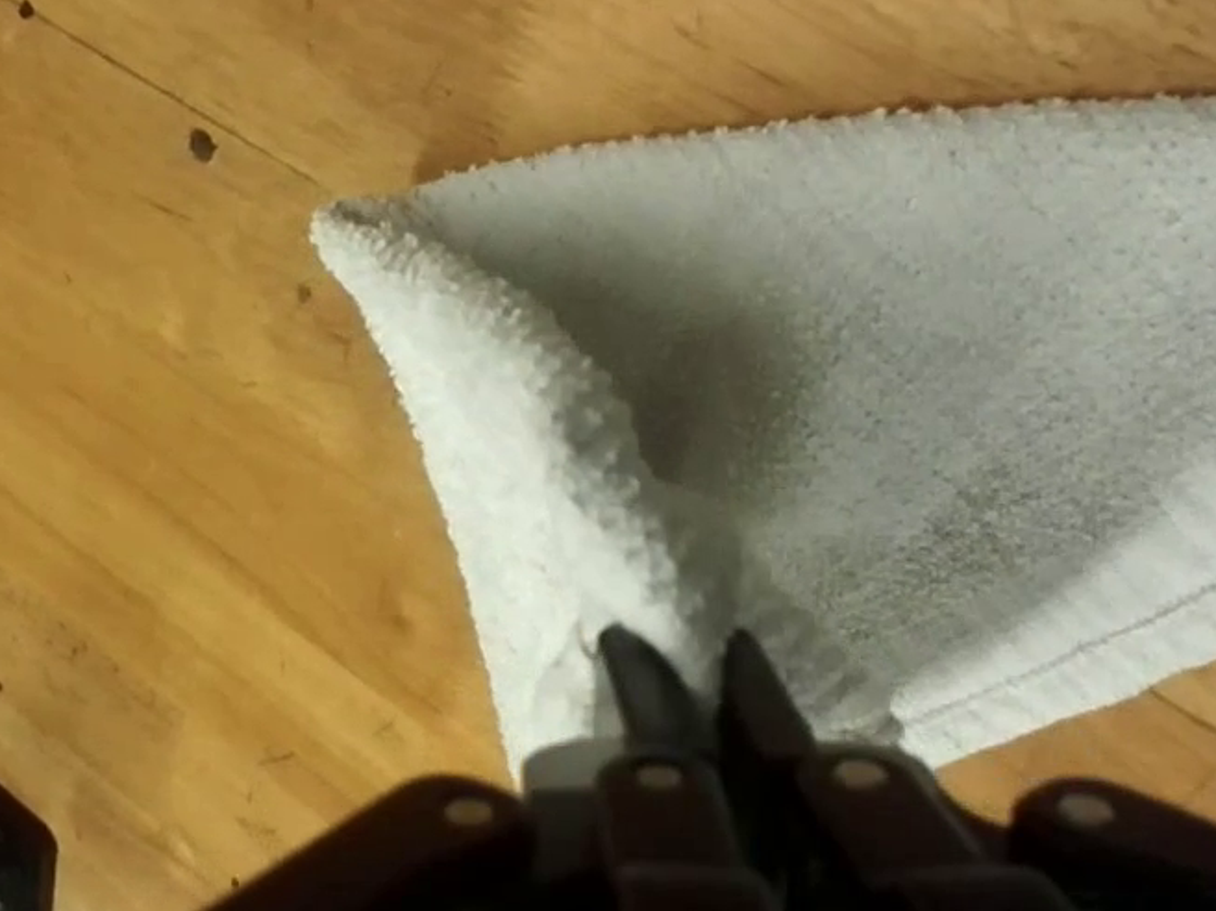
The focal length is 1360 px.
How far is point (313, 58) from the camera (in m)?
0.34
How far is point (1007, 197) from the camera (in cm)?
24.7
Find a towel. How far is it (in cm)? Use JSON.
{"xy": [1098, 323], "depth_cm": 24.8}
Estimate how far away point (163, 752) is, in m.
0.53
